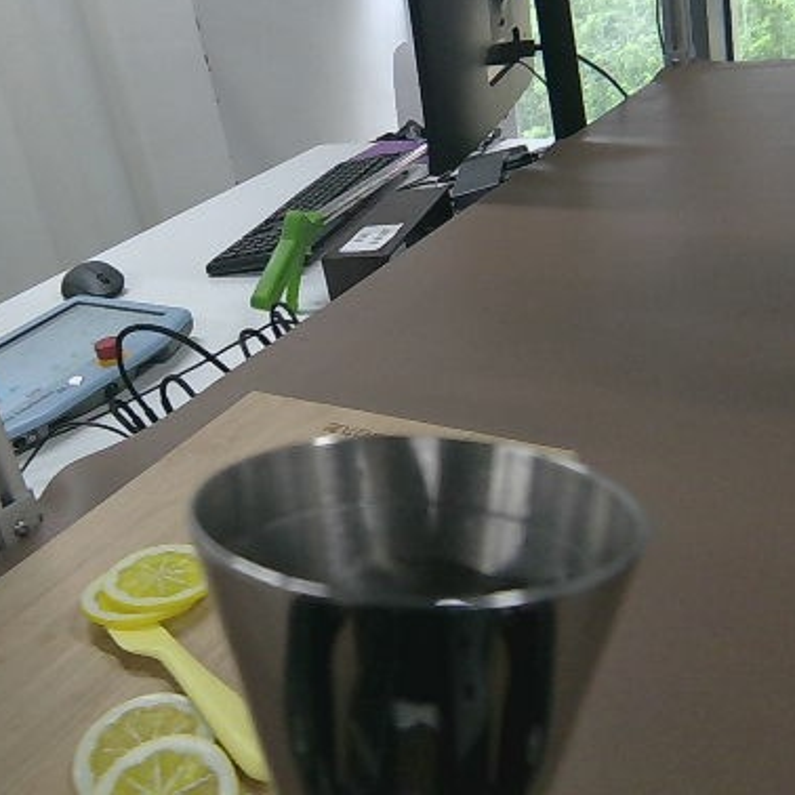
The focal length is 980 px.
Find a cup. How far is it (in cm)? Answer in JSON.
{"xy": [385, 554], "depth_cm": 17.4}
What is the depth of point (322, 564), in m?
0.171
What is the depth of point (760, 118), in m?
1.084
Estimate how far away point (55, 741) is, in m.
0.405
